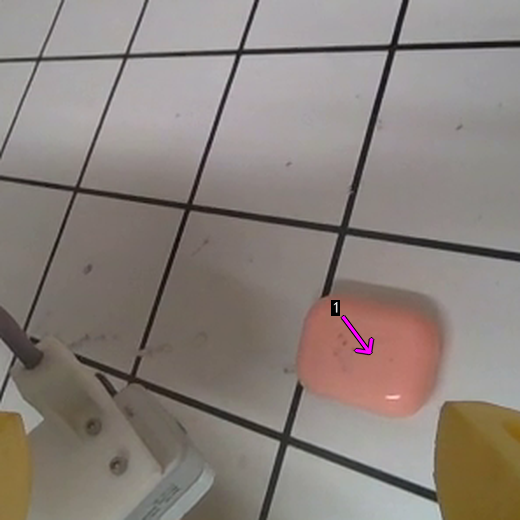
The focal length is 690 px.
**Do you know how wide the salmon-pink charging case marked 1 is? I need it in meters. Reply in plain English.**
Approximately 0.058 m.

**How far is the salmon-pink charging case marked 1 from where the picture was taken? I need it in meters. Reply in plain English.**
Looks like 0.283 m.

